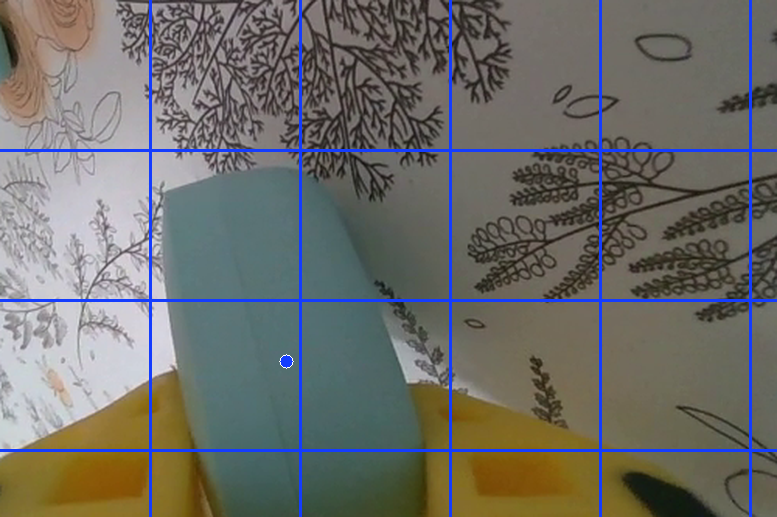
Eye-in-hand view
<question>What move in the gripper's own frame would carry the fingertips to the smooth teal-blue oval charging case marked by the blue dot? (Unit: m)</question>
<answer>The arm brings its fingertips to the smooth teal-blue oval charging case marked by the blue dot by translating the gripper 0.003 m left, 0.021 m up and 0.012 m back.</answer>
